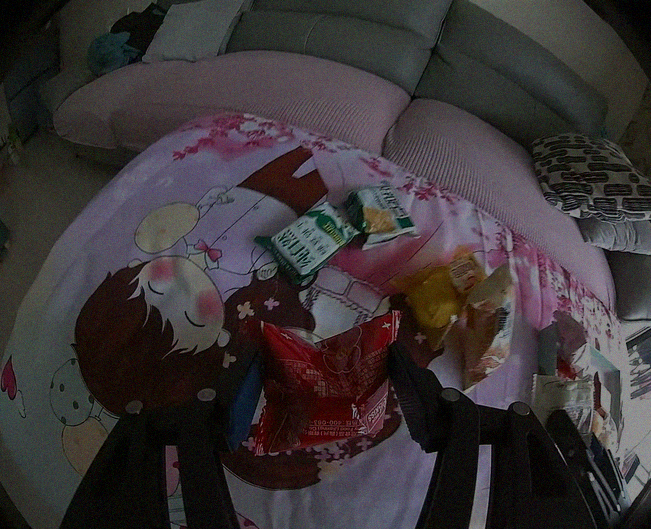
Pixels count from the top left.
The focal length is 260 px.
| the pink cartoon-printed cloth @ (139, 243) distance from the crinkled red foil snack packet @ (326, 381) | 209 millimeters |
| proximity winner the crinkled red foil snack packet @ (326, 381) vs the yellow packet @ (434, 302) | the crinkled red foil snack packet |
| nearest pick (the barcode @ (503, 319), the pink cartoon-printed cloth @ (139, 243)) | the barcode |
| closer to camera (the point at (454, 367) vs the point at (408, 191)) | the point at (454, 367) |
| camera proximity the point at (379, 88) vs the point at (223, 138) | the point at (223, 138) |
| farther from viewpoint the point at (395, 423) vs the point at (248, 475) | the point at (395, 423) |
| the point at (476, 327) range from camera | 167 millimeters |
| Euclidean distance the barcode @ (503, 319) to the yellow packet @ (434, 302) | 58 millimeters |
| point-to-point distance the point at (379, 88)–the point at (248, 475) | 823 millimeters |
